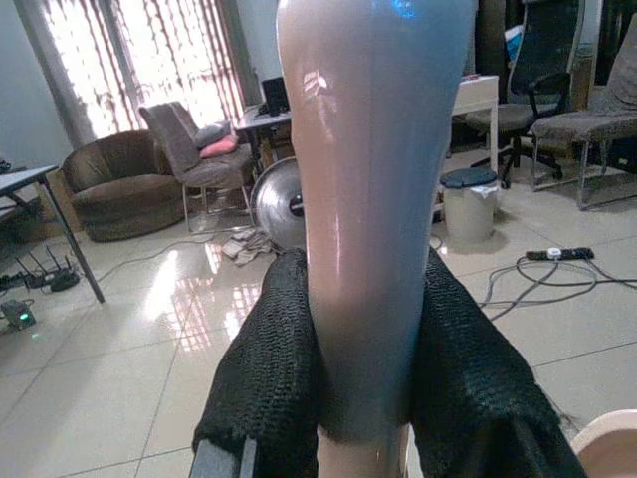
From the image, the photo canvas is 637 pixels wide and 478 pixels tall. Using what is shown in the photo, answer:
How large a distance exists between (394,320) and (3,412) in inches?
65.02

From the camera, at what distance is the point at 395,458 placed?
0.083 m

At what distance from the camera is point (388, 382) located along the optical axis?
0.070m

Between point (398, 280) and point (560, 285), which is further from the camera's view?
point (560, 285)

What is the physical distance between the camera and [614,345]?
1076 millimetres

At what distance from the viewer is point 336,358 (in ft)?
0.221

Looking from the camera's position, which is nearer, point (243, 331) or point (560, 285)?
point (243, 331)

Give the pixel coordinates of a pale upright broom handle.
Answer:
[373, 198]

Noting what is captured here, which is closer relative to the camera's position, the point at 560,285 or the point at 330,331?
the point at 330,331

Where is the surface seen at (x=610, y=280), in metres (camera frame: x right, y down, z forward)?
(0.947, 0.139, 1.338)

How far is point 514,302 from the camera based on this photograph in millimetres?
1317

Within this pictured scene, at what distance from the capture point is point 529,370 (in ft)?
0.220

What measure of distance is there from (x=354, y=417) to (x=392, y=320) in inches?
0.85

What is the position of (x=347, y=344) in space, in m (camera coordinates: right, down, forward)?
(0.004, 0.017, 0.065)

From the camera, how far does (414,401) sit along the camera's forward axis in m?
0.073

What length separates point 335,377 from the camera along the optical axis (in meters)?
0.069
